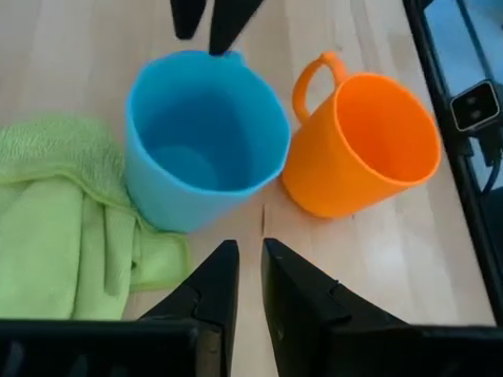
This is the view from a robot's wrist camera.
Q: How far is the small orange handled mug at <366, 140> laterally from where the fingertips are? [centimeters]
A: 11 centimetres right
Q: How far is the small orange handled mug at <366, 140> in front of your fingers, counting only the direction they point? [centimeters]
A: Approx. 18 centimetres
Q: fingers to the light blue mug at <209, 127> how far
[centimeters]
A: Approx. 15 centimetres
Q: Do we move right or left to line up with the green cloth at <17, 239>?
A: Left
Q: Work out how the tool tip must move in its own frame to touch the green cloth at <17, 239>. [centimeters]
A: 12 centimetres left / 3 centimetres down / 7 centimetres forward
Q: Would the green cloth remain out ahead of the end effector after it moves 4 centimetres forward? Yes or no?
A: Yes
